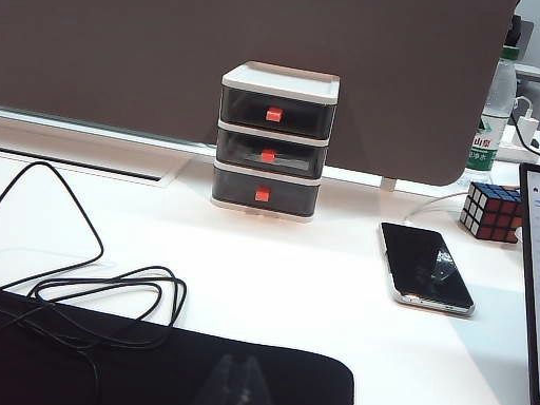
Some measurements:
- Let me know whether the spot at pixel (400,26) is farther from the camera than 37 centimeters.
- yes
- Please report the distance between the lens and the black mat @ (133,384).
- Around 32.2 centimeters.
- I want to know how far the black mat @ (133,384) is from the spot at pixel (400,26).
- Around 54.1 centimeters, point to point.
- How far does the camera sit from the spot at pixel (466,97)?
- Roughly 66.1 centimeters.
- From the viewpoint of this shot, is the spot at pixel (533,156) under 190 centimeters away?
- yes
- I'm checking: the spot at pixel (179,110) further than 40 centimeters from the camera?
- yes
